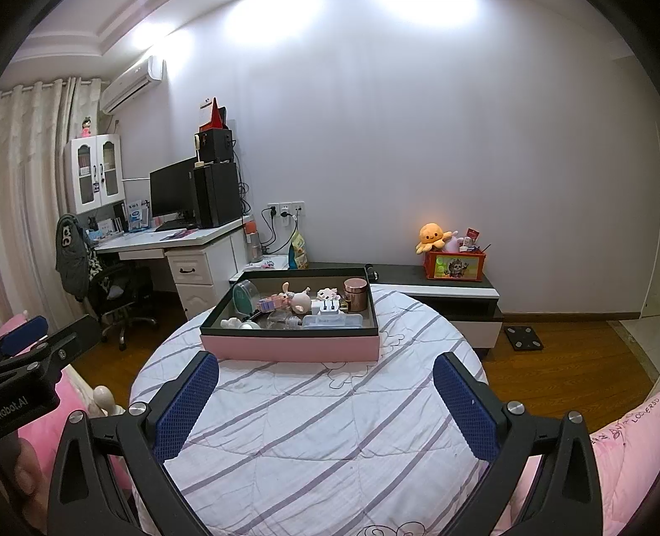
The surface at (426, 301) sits 4.0 ft from the camera.
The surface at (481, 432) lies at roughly 0.2 ft from the camera.
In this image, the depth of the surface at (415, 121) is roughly 4.0 ft.
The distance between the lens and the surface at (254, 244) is 5.2 ft.
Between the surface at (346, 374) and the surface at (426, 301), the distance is 3.2 ft.
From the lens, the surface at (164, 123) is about 4.9 ft away.
